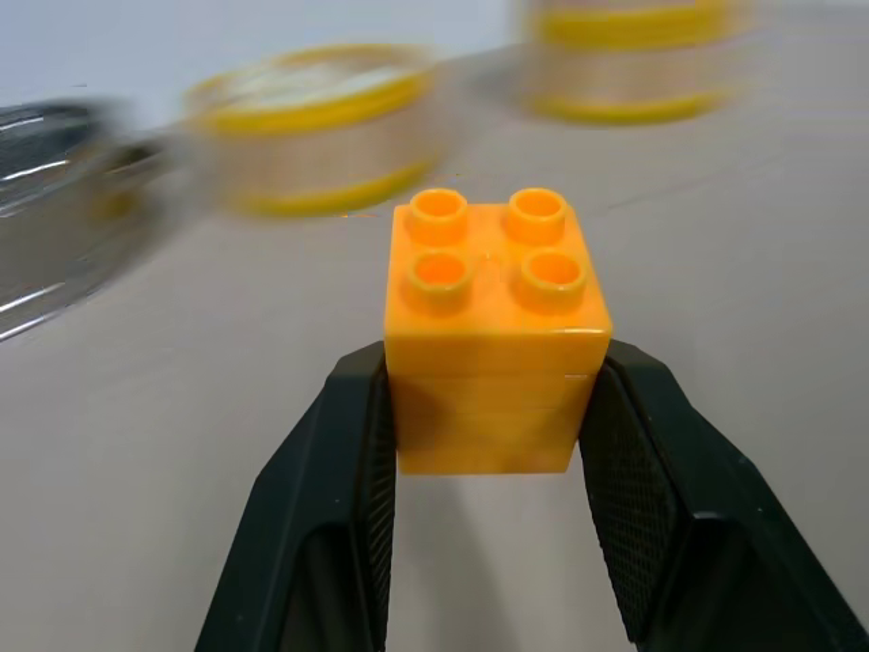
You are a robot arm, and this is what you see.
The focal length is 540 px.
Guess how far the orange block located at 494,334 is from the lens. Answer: I'd estimate 7.4 centimetres.
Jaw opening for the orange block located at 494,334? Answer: Around 3.1 centimetres, I'd say.
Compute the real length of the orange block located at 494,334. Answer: 4.7 centimetres or so.
